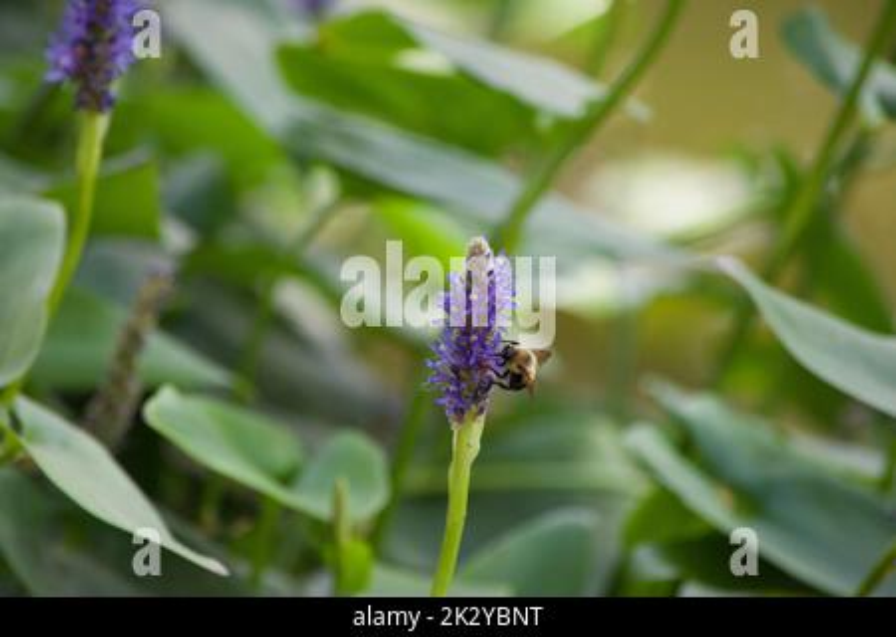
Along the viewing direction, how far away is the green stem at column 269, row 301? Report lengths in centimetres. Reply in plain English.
It's 94.4 cm away.
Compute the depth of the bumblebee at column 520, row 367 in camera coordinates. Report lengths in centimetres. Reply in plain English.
That's 66.4 cm.
